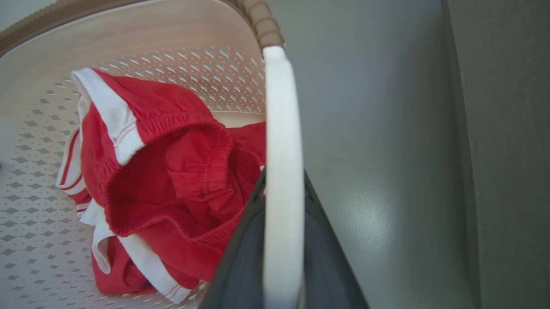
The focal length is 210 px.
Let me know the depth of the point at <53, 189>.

21.5 cm

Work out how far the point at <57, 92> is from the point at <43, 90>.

1.1 cm

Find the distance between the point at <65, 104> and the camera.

21.1 cm

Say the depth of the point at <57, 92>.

20.0 cm

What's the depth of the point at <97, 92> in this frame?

13.6 cm

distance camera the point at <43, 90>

19.2 cm

